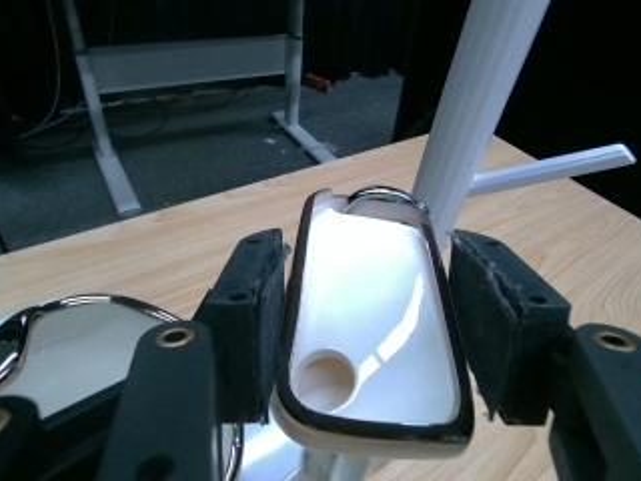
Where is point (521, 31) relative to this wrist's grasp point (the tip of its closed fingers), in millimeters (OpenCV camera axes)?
(45, -65, 5)

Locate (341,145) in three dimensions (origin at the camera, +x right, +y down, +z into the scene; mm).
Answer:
(91, -414, 1894)

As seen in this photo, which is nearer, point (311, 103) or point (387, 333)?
point (387, 333)

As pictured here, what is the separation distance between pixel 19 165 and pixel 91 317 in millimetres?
1676

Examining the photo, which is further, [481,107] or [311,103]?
[311,103]

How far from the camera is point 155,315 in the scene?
0.701ft

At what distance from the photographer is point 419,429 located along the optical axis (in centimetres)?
7.5

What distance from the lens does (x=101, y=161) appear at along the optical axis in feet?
4.998

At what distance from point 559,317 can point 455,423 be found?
0.083 feet

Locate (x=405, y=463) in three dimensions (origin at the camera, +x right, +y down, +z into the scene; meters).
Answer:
(0.053, 0.139, 0.268)

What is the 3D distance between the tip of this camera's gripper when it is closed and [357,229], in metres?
0.014

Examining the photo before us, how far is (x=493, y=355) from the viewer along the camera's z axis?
79 mm

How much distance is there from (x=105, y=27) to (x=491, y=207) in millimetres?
1560

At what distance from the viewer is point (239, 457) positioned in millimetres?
196

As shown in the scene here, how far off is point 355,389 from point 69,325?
17.5cm

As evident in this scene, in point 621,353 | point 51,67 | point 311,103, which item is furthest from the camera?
point 311,103

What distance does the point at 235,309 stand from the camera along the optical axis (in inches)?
2.82

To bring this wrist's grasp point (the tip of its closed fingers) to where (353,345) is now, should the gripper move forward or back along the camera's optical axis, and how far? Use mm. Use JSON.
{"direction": "back", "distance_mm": 27}

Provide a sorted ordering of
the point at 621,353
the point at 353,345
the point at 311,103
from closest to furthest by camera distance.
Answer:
the point at 621,353 → the point at 353,345 → the point at 311,103

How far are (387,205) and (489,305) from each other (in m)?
0.058

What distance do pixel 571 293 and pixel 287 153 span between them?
57.97 inches

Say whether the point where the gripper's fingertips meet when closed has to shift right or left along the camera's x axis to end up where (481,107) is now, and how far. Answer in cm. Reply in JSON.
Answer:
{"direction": "right", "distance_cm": 3.9}

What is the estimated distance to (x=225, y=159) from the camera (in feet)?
5.518

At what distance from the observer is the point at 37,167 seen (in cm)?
154.3

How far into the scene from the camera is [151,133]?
176.6 centimetres

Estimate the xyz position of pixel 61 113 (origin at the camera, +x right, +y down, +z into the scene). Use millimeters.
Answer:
(-1022, -501, 1712)

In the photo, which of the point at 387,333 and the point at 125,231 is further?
the point at 125,231
